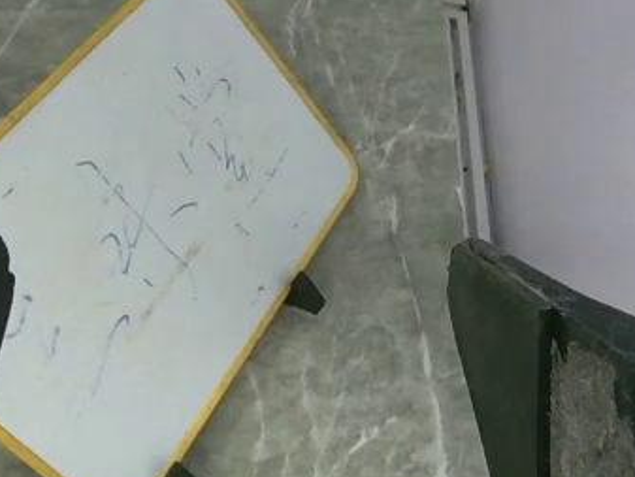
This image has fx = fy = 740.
Depth check: which is nearer the camera, the surface at (573, 110) or the surface at (521, 413)?

the surface at (521, 413)

Find the depth of the surface at (178, 176). Use m.

0.46 m

Depth estimate for the surface at (592, 12), please. Use m.

0.54 m

Give me the range from the camera to the surface at (293, 149). Use m.

0.52 m

What distance separates the surface at (217, 264) from the camera (m)?

0.47 m

